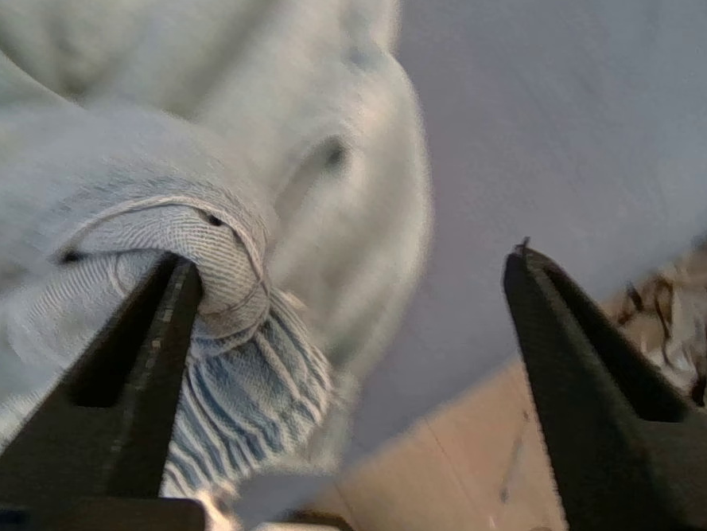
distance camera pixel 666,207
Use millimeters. About 355mm.
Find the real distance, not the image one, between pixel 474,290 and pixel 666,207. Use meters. I'd say 0.139m.
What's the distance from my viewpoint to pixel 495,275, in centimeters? Depth: 34.3cm.
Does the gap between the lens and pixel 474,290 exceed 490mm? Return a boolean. false
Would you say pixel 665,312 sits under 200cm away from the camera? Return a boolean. true
